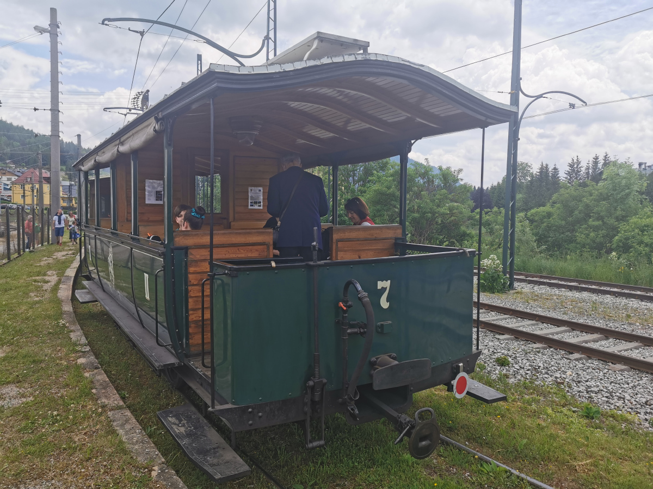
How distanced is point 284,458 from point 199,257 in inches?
64.8

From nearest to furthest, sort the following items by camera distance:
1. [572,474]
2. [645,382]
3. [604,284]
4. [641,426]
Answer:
[572,474]
[641,426]
[645,382]
[604,284]

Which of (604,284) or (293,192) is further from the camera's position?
(604,284)

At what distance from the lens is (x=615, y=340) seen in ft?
21.9

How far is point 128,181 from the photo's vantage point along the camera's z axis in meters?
6.71

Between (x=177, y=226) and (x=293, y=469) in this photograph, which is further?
(x=177, y=226)

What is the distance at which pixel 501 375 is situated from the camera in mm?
5172

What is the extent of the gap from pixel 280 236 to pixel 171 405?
196 cm

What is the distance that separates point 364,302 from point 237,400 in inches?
38.9

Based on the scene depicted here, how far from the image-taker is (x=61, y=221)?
21750 millimetres

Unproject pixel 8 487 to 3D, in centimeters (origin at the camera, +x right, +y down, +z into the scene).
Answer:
(-208, 160, 311)

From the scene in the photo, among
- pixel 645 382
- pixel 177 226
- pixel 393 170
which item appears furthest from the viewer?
pixel 393 170

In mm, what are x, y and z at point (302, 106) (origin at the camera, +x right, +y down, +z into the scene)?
(-225, -1318, 4508)

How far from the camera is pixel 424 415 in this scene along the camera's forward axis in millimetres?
3129

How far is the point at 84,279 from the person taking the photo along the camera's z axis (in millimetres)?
10609

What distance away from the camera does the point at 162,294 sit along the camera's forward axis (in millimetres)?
4020

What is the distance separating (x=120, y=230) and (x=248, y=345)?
14.7 feet

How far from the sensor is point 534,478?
128 inches

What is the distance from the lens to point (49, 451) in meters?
3.58

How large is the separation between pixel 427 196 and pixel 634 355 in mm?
12702

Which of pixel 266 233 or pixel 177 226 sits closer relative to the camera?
pixel 266 233

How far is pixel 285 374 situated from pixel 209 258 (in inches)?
46.7

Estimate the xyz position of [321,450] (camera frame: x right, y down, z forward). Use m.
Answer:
(-0.04, 1.59, 3.65)
